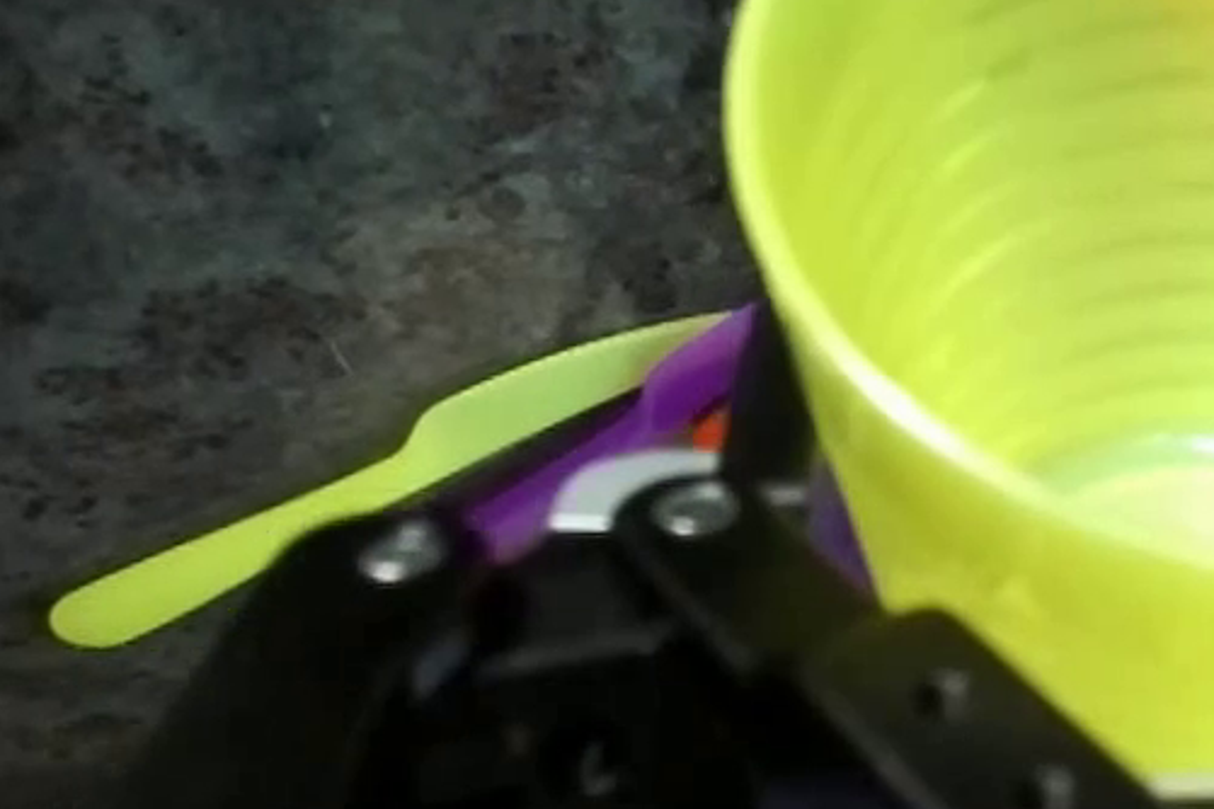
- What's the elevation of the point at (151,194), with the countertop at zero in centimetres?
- approximately 0.0 cm
